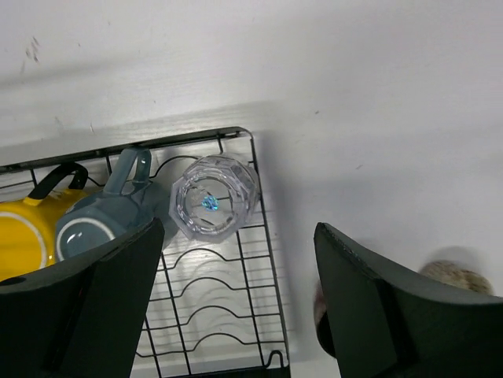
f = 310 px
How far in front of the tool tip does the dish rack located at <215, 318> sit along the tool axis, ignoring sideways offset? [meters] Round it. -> Roughly 0.04 meters ahead of the tips.
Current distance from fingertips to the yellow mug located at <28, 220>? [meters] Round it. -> Looks like 0.21 meters.
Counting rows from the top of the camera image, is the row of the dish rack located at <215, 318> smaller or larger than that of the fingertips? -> The row number is larger for the dish rack located at <215, 318>.
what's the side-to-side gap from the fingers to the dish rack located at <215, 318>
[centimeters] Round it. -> 4 centimeters to the left, more or less.
